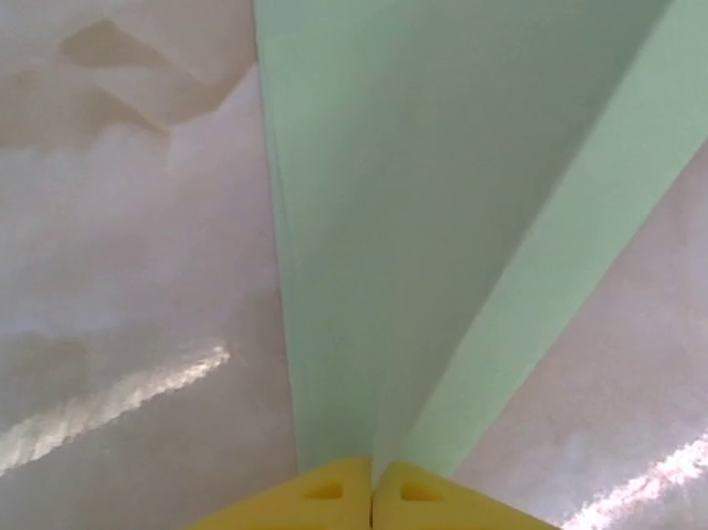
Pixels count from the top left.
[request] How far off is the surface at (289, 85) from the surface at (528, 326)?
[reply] It comes to 0.054 m.
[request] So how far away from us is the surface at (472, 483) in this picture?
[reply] About 0.099 m.
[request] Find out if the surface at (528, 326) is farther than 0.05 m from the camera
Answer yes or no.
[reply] Yes
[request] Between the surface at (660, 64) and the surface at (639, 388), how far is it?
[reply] Best guess: 0.054 m.
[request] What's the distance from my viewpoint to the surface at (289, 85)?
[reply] Roughly 0.100 m.
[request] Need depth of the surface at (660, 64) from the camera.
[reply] Roughly 0.106 m from the viewpoint.
